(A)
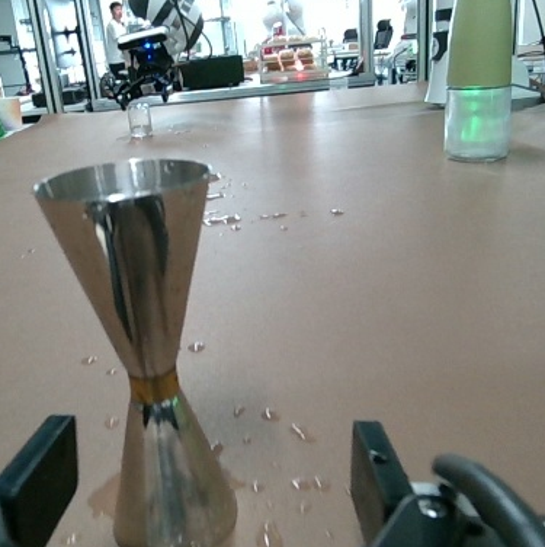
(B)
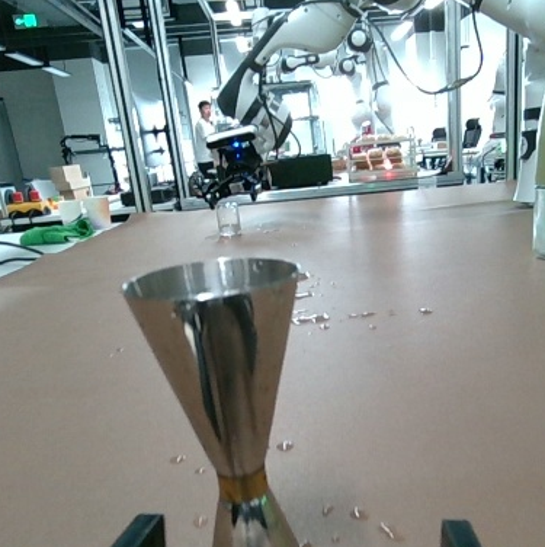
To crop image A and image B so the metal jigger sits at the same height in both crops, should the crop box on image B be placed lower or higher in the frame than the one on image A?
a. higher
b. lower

b.

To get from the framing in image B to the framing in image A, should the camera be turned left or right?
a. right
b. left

a.

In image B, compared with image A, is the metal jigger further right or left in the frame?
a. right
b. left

a.

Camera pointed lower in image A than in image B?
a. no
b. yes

b.

